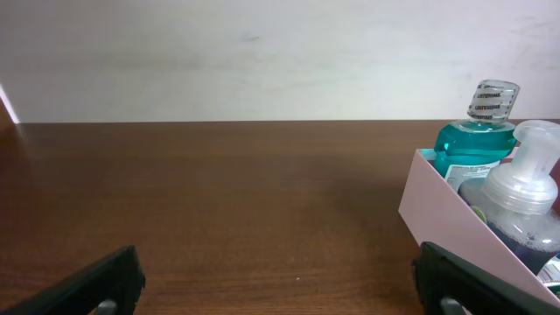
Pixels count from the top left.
Q: Please report the distance between the lens and the surface at (440, 115). Round it.
A: approx. 63 cm
Q: If you stretched a string from the surface at (545, 281) straight to the container at (437, 214), how long would it be? Round it.
A: approx. 10 cm
Q: By what amount is the surface at (23, 70) deeper than the surface at (232, 254)? Round it.
A: approx. 25 cm
Q: Tell me if the container at (437, 214) is farther away than the surface at (61, 299). (Y/N)
A: Y
